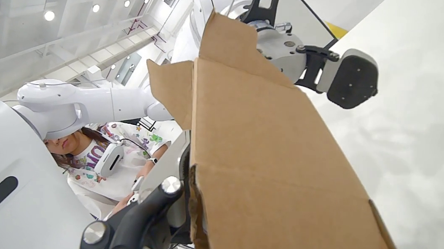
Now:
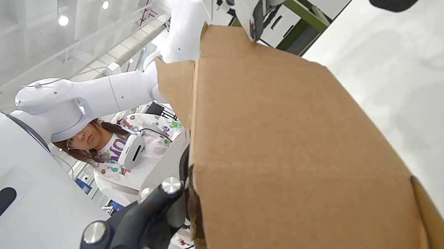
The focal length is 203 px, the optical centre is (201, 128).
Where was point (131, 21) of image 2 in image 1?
[119, 28]
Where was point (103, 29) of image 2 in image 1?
[89, 31]
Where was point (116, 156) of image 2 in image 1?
[93, 163]
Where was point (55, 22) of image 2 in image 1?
[40, 16]
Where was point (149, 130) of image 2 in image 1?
[129, 141]
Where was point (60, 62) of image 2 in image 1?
[37, 56]
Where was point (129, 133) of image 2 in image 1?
[108, 141]
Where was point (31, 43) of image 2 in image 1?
[10, 32]
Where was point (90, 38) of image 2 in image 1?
[73, 38]
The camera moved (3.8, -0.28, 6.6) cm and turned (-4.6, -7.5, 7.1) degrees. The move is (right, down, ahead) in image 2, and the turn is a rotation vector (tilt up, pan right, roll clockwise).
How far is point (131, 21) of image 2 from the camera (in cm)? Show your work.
Match in image 1: (119, 28)
Lens distortion: small
With the camera's turn undone = (119, 28) rotated by (4.6, 7.5, -7.1) degrees = (133, 22)
Shift in x = 133 - 131 = 2 px, too small to triangulate
Depth: about 640.9 cm
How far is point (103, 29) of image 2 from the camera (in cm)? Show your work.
Match in image 1: (89, 31)
Lens distortion: small
With the camera's turn undone = (89, 31) rotated by (4.6, 7.5, -7.1) degrees = (106, 30)
Shift in x = 106 - 103 = 3 px, too small to triangulate
Depth: about 562.7 cm
